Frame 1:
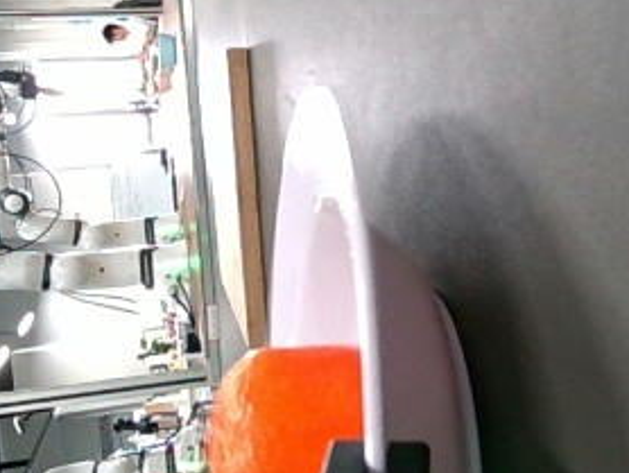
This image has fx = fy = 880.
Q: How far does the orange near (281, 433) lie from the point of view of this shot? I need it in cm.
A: Around 20.3 centimeters.
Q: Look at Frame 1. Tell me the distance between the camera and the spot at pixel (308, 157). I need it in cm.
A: The spot at pixel (308, 157) sits about 24.8 centimeters away.
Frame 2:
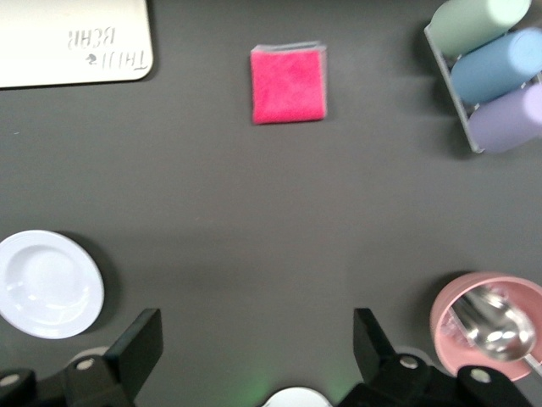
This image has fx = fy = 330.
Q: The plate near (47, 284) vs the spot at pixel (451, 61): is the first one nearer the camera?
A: no
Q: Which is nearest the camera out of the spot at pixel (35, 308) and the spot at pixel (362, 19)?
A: The nearer one is the spot at pixel (362, 19).
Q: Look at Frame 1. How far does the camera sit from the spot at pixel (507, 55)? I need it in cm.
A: That's 18.1 centimeters.
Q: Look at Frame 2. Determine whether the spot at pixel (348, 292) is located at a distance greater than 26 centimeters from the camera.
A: yes
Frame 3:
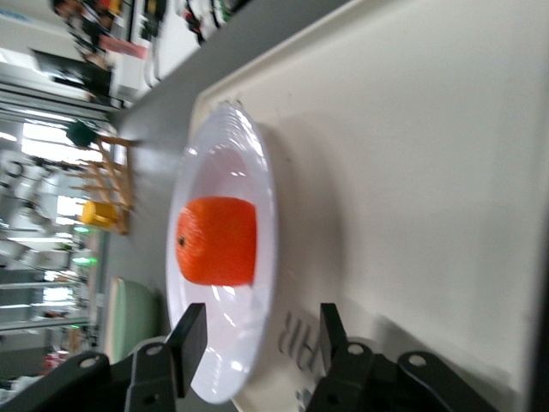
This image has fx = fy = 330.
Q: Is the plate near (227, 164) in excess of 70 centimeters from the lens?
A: no
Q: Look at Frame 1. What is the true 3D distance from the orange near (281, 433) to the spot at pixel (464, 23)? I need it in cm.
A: About 10.4 centimeters.
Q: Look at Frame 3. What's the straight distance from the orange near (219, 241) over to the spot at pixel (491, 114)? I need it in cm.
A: Roughly 16.0 centimeters in a straight line.
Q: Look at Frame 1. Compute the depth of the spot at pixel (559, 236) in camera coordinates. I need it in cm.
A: It's 16.4 centimeters away.
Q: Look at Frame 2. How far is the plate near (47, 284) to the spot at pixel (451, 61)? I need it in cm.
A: Around 83.1 centimeters, point to point.
